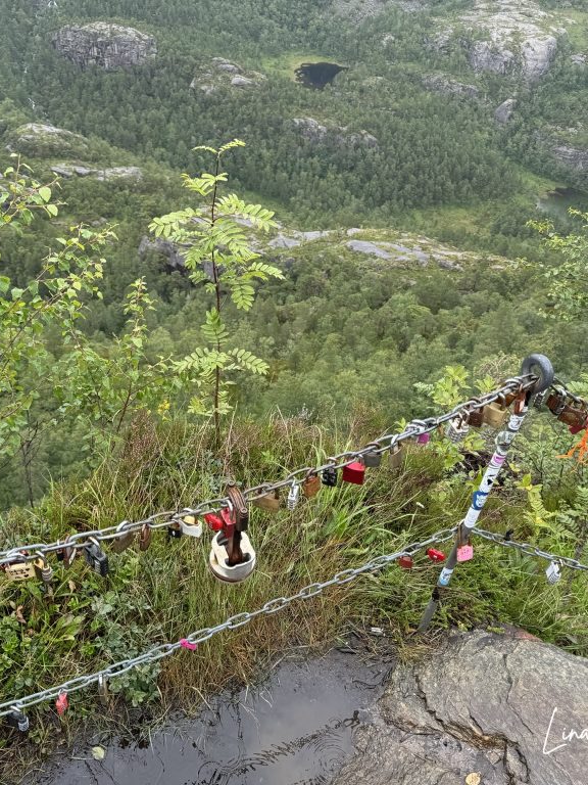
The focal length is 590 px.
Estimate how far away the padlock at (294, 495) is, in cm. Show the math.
Edges: (297, 481), (289, 510)
Physical size: about 15.0 cm
Apparent size = sqrt((297 - 289)^2 + (510 - 481)^2) = 30 px
Distance from the camera = focal length * physical size / apparent size = 590 * 15.0 / 30 = 295.0 cm
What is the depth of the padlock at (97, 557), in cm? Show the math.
Edges: (86, 541), (107, 575)
Physical size: about 18.1 cm
Apparent size = sqrt((107 - 86)^2 + (575 - 541)^2) = 40 px
Distance from the camera = focal length * physical size / apparent size = 590 * 18.1 / 40 = 267.0 cm
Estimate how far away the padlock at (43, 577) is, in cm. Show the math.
Edges: (39, 557), (50, 594)
Physical size: about 18.0 cm
Apparent size = sqrt((50 - 39)^2 + (594 - 557)^2) = 39 px
Distance from the camera = focal length * physical size / apparent size = 590 * 18.0 / 39 = 272.3 cm
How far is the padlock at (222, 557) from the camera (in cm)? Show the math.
Edges: (243, 532), (243, 581)
Physical size: about 22.6 cm
Apparent size = 581 - 532 = 49 px
Distance from the camera = focal length * physical size / apparent size = 590 * 22.6 / 49 = 272.1 cm
